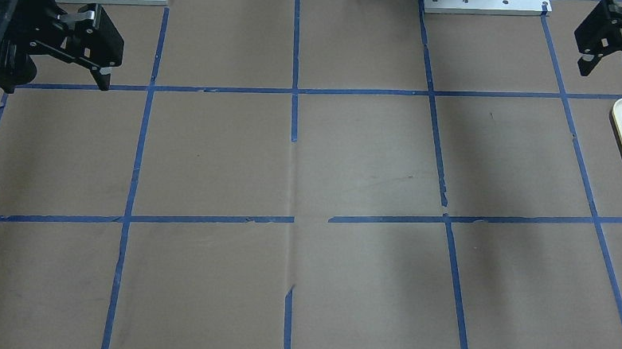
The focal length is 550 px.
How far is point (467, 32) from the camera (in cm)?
104.9
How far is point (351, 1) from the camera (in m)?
1.086
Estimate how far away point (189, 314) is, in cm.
77.6
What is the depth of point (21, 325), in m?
0.759
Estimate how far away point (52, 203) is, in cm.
84.7
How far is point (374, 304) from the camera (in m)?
0.797
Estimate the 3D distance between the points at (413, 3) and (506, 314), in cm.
60.1
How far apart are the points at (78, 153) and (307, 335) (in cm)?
46.8
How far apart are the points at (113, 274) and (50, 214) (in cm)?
14.4
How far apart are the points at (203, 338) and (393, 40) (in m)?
0.605
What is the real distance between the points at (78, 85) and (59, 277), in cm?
33.2
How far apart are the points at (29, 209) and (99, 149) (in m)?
0.134
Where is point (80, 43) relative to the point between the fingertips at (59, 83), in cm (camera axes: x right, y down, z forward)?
4.5, -3.2, -5.1
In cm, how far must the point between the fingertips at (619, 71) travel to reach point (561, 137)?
32.2
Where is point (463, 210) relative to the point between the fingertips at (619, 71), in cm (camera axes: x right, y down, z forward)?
-12.8, 19.1, 22.9
